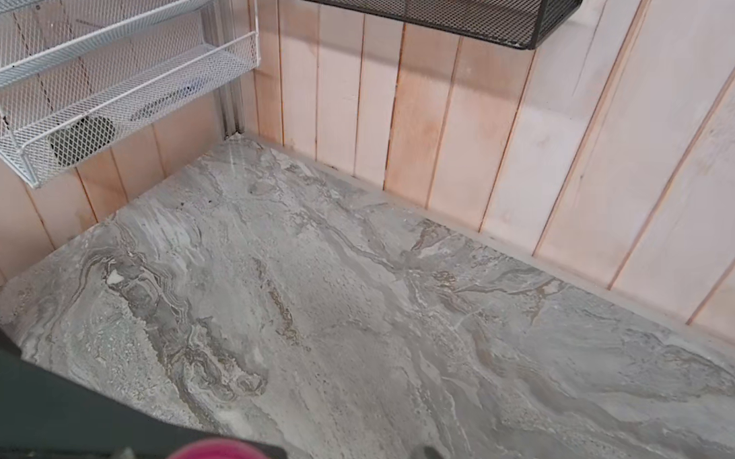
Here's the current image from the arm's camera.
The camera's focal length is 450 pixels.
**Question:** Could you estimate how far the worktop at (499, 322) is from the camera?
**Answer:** Approx. 48.5 centimeters

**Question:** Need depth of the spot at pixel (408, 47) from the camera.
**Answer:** Approx. 53.8 centimeters

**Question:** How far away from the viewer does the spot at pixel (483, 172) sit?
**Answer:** Approx. 56.8 centimeters

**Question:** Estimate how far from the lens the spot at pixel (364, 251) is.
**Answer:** Approx. 54.8 centimeters

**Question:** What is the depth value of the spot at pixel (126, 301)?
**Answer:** Approx. 46.7 centimeters

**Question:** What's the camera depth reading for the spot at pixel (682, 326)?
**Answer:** Approx. 50.2 centimeters

